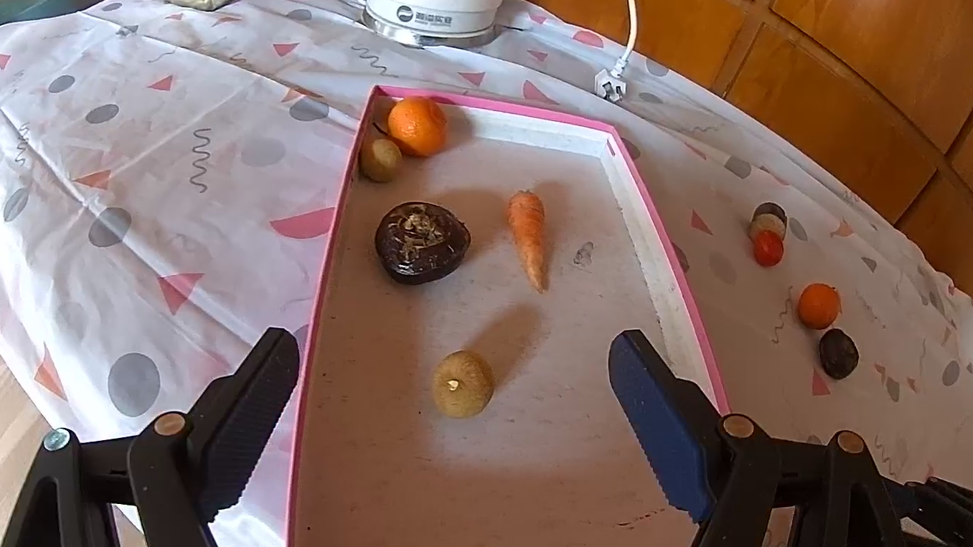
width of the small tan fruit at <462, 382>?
2.5 cm
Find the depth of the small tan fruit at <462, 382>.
16.5 cm
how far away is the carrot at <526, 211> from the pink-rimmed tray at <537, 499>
15.3 cm
